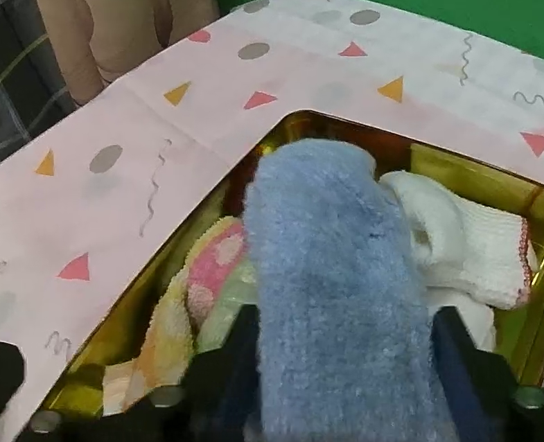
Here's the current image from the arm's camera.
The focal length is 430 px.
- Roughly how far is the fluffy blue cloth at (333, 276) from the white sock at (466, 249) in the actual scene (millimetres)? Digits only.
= 91
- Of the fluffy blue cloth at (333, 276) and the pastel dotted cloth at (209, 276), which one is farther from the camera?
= pastel dotted cloth
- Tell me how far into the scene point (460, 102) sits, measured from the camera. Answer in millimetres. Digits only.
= 297
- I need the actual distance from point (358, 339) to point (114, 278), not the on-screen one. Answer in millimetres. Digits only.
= 199
